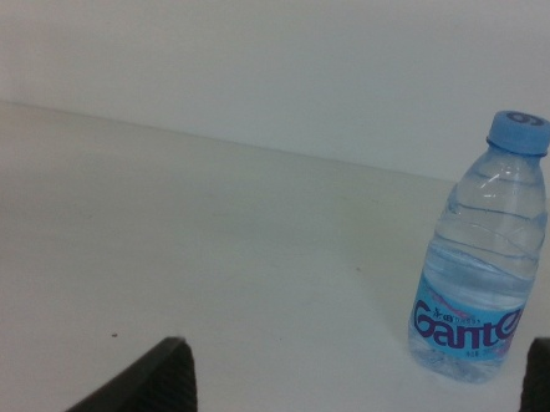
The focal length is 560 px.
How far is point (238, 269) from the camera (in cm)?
43.1
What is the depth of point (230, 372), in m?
0.337
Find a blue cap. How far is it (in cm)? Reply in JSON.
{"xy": [520, 135], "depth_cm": 29.0}
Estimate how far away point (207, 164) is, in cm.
58.9
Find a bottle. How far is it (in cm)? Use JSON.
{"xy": [487, 242], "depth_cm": 31.3}
